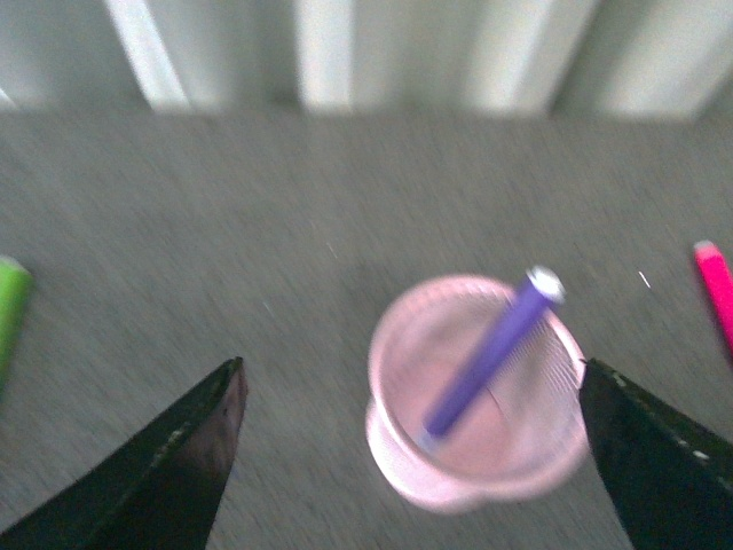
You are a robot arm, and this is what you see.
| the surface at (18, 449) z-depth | 245 mm |
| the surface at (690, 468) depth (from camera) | 69 mm |
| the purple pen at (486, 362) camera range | 196 mm |
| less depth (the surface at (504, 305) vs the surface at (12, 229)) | The surface at (504, 305) |
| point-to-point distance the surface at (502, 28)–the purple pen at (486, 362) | 325 mm |
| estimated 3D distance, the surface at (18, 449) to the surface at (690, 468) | 302 mm |
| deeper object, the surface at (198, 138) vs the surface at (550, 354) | The surface at (198, 138) |
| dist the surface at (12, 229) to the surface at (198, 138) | 154 mm |
